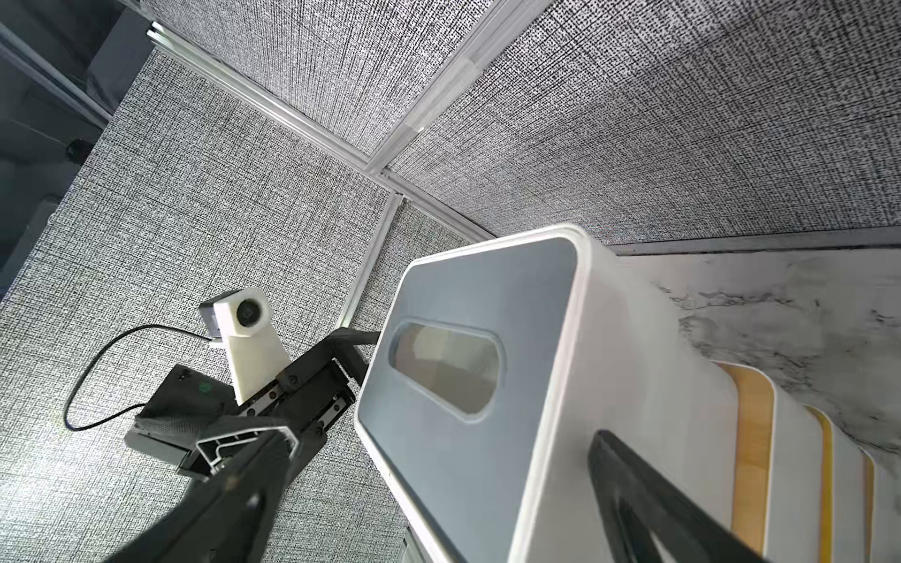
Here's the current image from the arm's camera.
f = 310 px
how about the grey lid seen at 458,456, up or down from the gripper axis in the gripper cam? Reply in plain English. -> In the picture, down.
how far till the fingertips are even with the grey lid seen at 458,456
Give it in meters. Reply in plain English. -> Around 0.021 meters to go.
